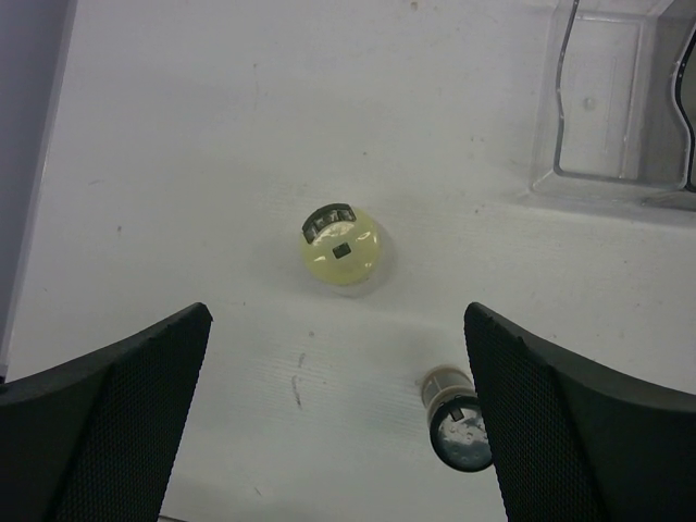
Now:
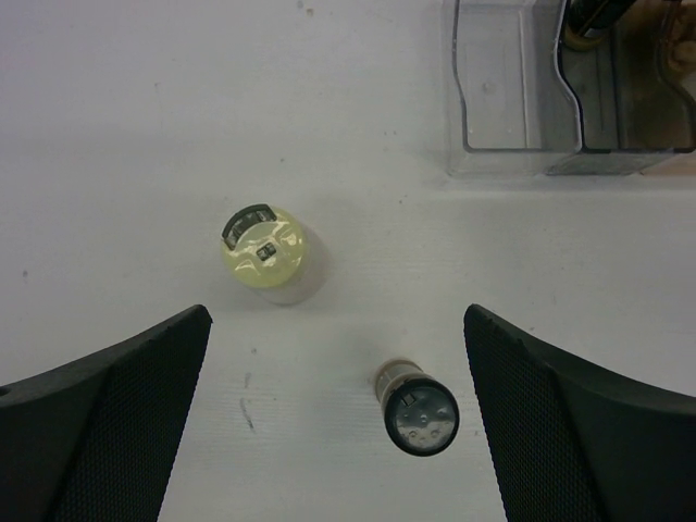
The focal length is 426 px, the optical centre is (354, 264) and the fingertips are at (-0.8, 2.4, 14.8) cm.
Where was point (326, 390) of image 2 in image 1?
[374, 384]
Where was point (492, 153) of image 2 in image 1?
[583, 179]
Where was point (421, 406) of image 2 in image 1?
[468, 424]
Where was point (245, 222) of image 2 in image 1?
[326, 219]
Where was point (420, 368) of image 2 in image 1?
[470, 380]
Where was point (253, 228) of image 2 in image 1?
[333, 226]
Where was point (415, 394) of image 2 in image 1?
[464, 411]
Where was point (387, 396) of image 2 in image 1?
[436, 406]
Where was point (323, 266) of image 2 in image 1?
[389, 265]
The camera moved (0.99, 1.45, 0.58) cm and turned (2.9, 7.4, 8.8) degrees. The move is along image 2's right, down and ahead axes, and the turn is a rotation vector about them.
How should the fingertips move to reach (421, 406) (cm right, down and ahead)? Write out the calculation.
Same point in image 1: (468, 424)
Lens distortion: small
With the camera's turn undone = (468, 424) rotated by (-2.9, -7.4, -8.8) degrees = (437, 429)
Parallax in y = 429 - 406 = 23 px
Pixels from centre = 429 - 264 = 165 px
Depth = (focal length * move down - pixels from centre * move ahead) / parallax = (426 * 1.45 - 165 * 0.58) / 23 = (617.7 - 95.7) / 23 = 522 / 23 = 22.7 cm
Right of the camera = (x - centre x) * depth / focal length = (421 - 354) * 22.7 / 426 = 3.6 cm
Down from the camera = (y - centre y) * depth / focal length = (406 - 264) * 22.7 / 426 = 7.6 cm
From the fingertips = (right, down, depth) - fingertips = (3.6, 7.6, 22.7) - (-0.8, 2.4, 14.8) = (4.4, 5.2, 7.9) cm
Would the fingertips close on that exact spot? no
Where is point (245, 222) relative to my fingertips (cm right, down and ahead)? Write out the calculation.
Same point in image 1: (326, 219)
Lens distortion: small
With the camera's turn undone = (326, 219) rotated by (-2.9, -7.4, -8.8) degrees = (265, 249)
Parallax in y = 249 - 222 = 27 px
Pixels from centre = 249 - 264 = -15 px
Depth = (focal length * move down - pixels from centre * move ahead) / parallax = (426 * 1.45 - (-15) * 0.58) / 27 = (617.7 - (-8.7)) / 27 = 626.4 / 27 = 23.2 cm
Right of the camera = (x - centre x) * depth / focal length = (245 - 354) * 23.2 / 426 = -5.9 cm
Down from the camera = (y - centre y) * depth / focal length = (222 - 264) * 23.2 / 426 = -2.3 cm
From the fingertips = (right, down, depth) - fingertips = (-5.9, -2.3, 23.2) - (-0.8, 2.4, 14.8) = (-5.1, -4.7, 8.4) cm
Would the fingertips close on that exact spot? no
